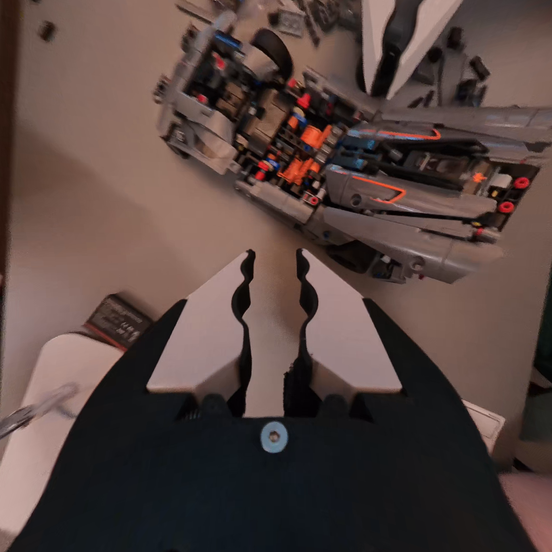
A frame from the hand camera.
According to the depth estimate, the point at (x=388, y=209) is one hundred fifty-five millimetres from the camera.
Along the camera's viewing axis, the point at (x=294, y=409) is two hundred fifty-six millimetres out.
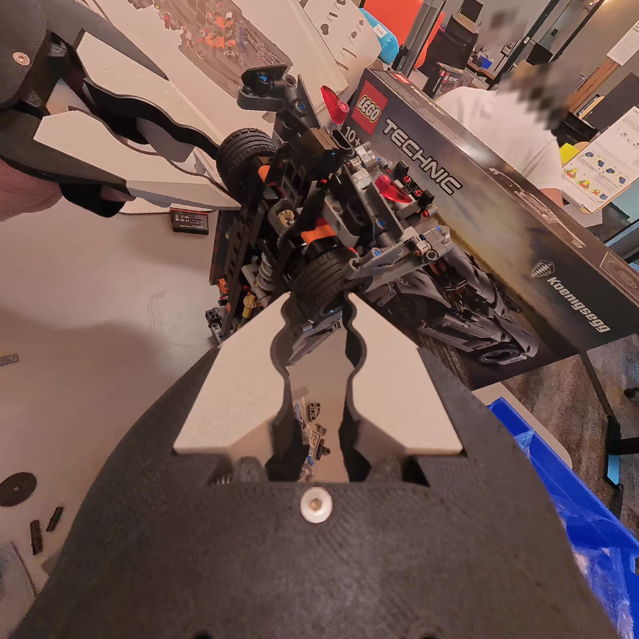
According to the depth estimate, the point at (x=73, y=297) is three hundred fifteen millimetres from the camera.
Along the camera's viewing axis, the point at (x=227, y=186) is one hundred seventy-six millimetres out.
